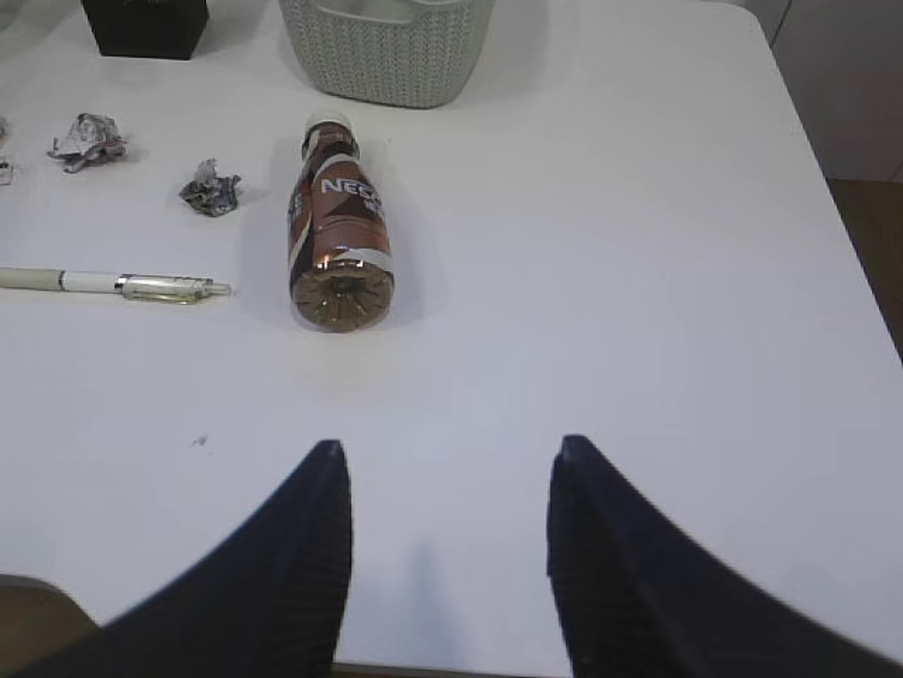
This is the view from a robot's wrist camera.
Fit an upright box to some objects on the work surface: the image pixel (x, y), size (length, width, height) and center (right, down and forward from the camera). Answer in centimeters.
- brown plastic bottle: [342, 280]; [15.5, 5.4, 5.9]; [-6.9, -8.1, 42.4] cm
- crumpled foil ball: [210, 195]; [3.4, 3.3, 1.6]; [-15.7, -9.8, 45.8] cm

